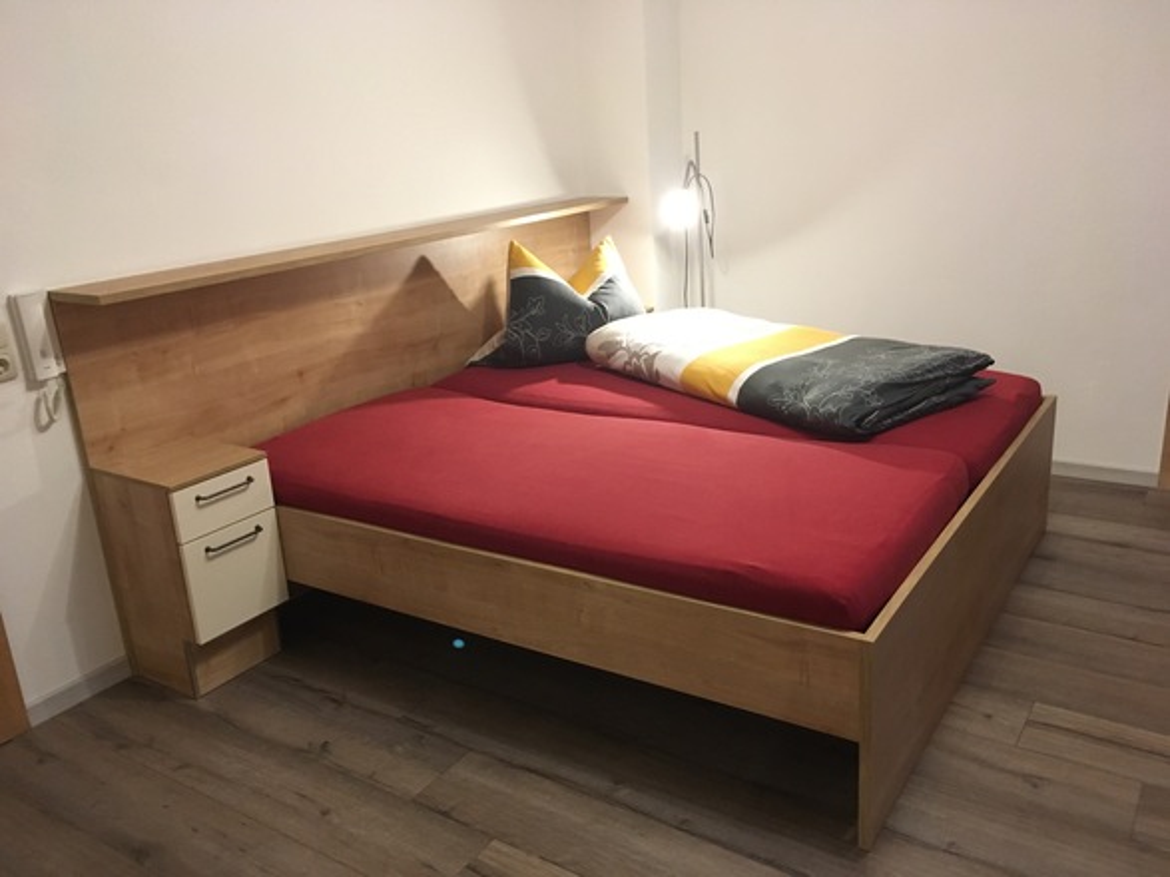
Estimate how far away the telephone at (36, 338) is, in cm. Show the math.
Edges: (25, 292), (47, 382)
True size across the line of sight ~ 23.8 cm
Size in pixels = sqrt((47 - 25)**2 + (382 - 292)**2) = 93 px
Focal length ~ 980 px
Depth = focal length * true size / size in pixels = 980 * 23.8 / 93 = 250.8 cm
